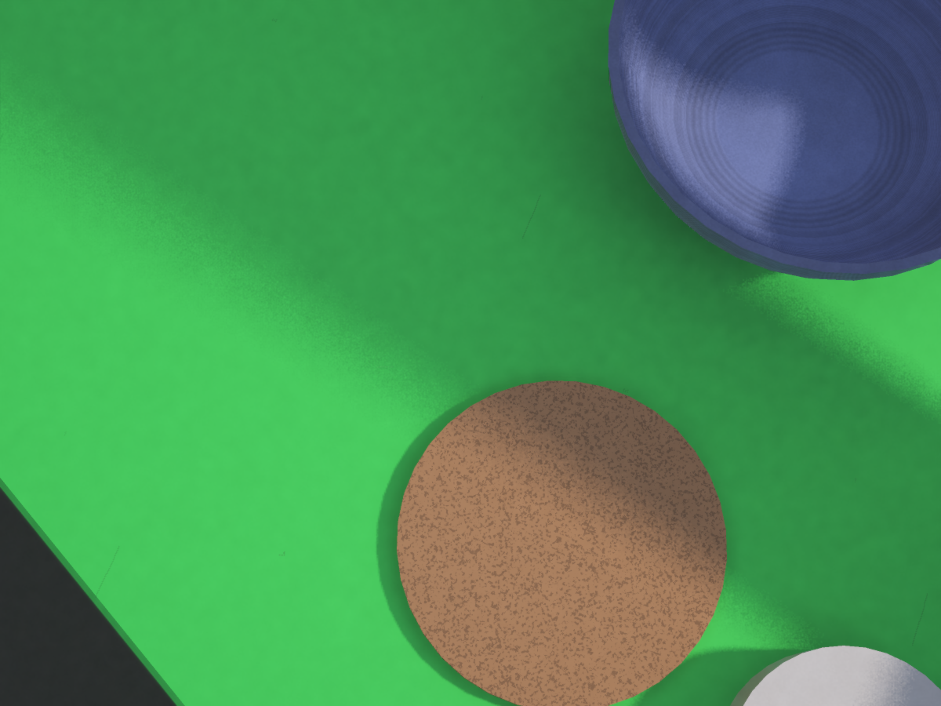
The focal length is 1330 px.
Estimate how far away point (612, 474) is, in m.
0.402
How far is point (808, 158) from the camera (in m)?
0.432
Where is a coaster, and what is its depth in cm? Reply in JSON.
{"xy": [561, 545], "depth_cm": 39.6}
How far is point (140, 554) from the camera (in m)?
0.397
